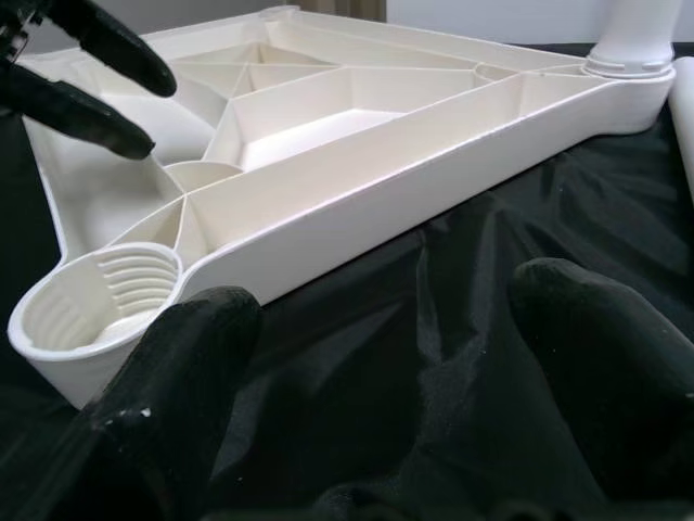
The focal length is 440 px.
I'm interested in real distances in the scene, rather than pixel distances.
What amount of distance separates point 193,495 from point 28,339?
7.5 centimetres

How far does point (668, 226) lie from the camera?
191mm

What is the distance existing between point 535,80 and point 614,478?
0.830 ft

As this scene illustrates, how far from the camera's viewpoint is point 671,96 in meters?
0.273

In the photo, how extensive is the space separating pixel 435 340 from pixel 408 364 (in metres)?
0.014

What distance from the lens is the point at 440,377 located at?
13.5cm

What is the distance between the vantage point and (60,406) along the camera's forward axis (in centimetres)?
13.3

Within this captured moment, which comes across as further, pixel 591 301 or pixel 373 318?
pixel 373 318

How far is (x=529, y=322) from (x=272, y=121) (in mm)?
247

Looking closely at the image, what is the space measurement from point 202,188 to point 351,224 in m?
0.061

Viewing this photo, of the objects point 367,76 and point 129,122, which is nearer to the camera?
point 129,122

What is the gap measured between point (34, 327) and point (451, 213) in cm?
16.6

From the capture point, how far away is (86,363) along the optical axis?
0.368 feet

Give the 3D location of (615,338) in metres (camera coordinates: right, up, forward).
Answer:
(0.041, -0.013, 0.067)

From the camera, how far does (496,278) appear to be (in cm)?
16.8

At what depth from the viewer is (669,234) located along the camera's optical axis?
0.610 feet

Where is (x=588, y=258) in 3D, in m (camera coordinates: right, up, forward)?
(0.097, -0.002, 0.176)

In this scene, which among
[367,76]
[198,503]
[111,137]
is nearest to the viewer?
[198,503]

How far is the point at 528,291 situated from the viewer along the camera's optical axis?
92 mm

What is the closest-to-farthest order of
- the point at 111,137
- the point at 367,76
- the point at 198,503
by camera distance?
the point at 198,503, the point at 111,137, the point at 367,76

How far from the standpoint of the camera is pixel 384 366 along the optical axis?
5.51 inches

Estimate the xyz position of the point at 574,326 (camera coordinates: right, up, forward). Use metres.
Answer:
(0.040, -0.012, 0.077)

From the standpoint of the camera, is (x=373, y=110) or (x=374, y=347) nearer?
(x=374, y=347)
